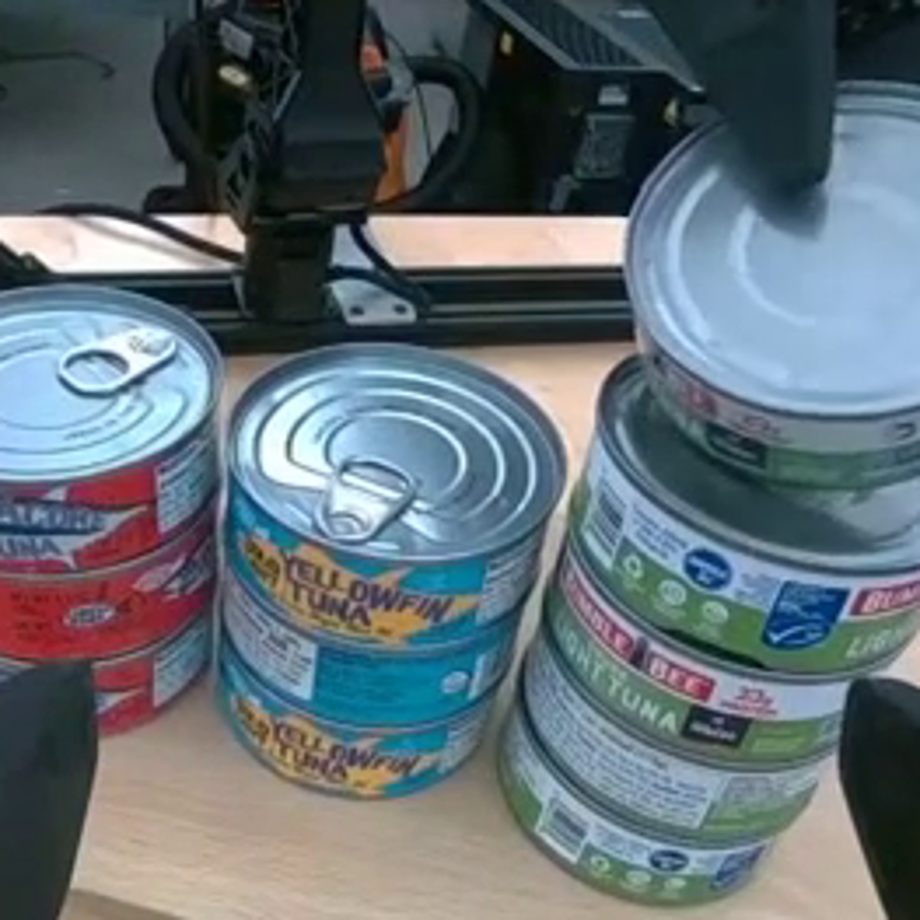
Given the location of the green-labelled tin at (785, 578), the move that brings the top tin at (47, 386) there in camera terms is 0.166 metres to the right, 0.046 metres down and 0.066 metres back.
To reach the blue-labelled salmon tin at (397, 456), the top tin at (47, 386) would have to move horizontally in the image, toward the right.
